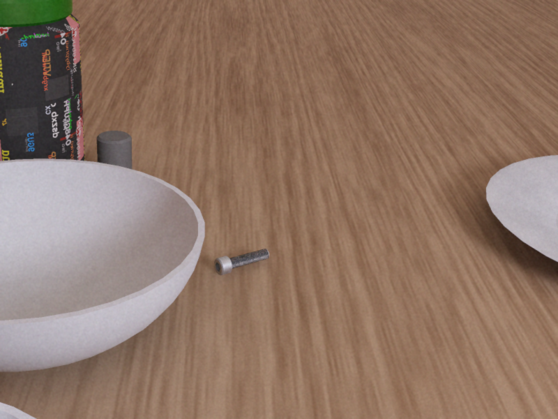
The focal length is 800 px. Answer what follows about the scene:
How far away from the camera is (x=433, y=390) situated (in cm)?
34.4

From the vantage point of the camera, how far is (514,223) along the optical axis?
1.531 feet

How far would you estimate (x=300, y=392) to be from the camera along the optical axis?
0.34m

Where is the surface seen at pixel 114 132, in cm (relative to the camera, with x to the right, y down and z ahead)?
(-10.5, -4.9, 50.6)

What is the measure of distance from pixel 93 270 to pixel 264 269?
0.09 m

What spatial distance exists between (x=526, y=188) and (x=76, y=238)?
0.956 feet

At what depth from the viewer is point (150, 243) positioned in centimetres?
40.2

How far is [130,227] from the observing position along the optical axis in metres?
0.41

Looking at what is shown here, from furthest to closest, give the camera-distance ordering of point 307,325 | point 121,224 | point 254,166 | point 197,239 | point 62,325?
point 254,166, point 121,224, point 307,325, point 197,239, point 62,325

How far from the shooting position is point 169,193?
399 mm

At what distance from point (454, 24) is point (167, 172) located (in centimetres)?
63.2

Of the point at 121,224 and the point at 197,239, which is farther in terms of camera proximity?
the point at 121,224

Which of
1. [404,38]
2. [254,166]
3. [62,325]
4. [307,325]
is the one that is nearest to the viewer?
[62,325]

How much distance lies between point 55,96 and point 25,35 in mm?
39

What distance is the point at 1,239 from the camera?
0.41 metres

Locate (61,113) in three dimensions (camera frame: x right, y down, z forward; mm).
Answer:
(-125, -55, 456)

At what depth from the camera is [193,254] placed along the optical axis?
0.34 m

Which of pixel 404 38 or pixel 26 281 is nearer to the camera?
pixel 26 281

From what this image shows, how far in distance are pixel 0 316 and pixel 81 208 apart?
0.08 m

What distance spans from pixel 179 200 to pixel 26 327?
0.12 metres

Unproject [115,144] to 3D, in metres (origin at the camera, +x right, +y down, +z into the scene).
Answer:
(-0.101, -0.040, 0.492)

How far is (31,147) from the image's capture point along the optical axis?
1.477 feet

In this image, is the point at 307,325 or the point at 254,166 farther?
the point at 254,166
